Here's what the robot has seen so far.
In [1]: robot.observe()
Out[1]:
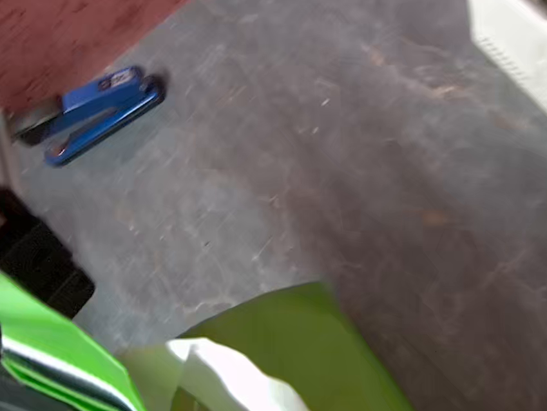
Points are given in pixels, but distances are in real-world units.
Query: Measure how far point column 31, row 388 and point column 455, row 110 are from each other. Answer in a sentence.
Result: The direct distance between point column 31, row 388 and point column 455, row 110 works out to 13.1 inches.
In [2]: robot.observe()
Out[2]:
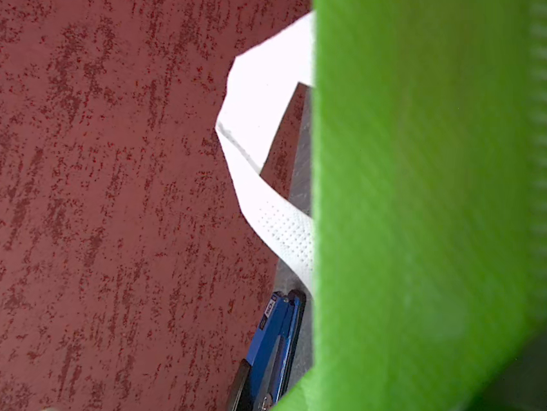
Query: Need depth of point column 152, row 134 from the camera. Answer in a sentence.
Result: The distance between the lens and point column 152, row 134 is 25.6 inches.
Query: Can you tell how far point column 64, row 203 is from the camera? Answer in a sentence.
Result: Point column 64, row 203 is at a depth of 23.9 inches.
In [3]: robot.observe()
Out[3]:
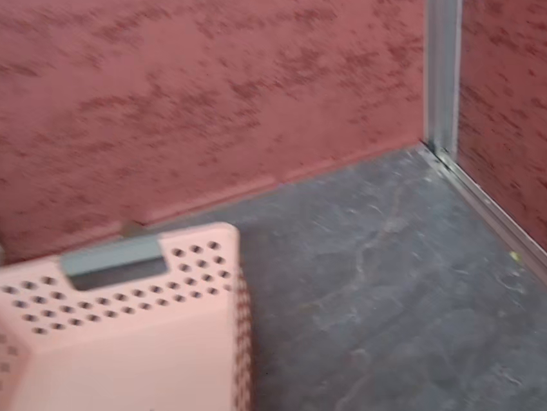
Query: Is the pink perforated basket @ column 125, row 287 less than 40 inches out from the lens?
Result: Yep.
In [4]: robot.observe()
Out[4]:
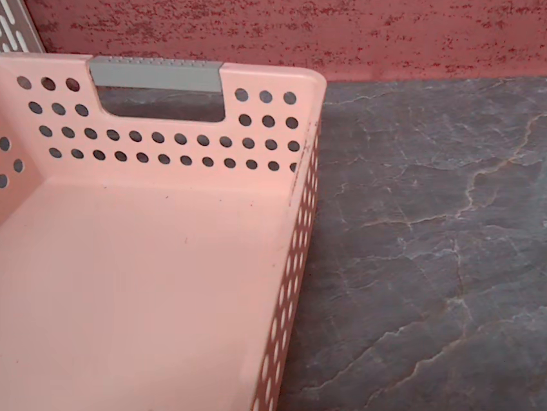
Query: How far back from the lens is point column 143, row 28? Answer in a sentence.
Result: The scene depth at point column 143, row 28 is 17.5 inches.
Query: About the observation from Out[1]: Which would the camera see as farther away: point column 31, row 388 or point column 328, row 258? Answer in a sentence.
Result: Looking at point column 31, row 388 and point column 328, row 258, the one further back is point column 328, row 258.
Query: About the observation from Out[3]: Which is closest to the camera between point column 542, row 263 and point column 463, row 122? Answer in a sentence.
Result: Looking at point column 542, row 263 and point column 463, row 122, what sits nearer the lens is point column 542, row 263.
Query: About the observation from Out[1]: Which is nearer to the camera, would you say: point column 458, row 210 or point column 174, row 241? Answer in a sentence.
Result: Measured from the camera, the closer of point column 458, row 210 and point column 174, row 241 is point column 458, row 210.
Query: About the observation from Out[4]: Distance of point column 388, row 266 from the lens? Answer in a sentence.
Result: The depth of point column 388, row 266 is 10.0 inches.
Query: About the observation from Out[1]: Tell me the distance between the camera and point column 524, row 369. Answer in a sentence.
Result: From the lens, point column 524, row 369 is about 11.0 inches away.
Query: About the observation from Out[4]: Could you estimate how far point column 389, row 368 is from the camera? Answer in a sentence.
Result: The camera is separated from point column 389, row 368 by 8.3 inches.
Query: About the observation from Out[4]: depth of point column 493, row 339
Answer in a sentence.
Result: Seen from the camera, point column 493, row 339 lies at a depth of 8.3 inches.
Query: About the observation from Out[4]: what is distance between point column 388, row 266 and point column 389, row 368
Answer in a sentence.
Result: The real-world distance between point column 388, row 266 and point column 389, row 368 is approximately 2.4 inches.
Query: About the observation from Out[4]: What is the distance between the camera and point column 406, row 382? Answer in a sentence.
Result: The distance from the camera to point column 406, row 382 comes out to 8.0 inches.
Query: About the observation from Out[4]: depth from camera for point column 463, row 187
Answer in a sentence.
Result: Measured from the camera, point column 463, row 187 is 11.6 inches away.
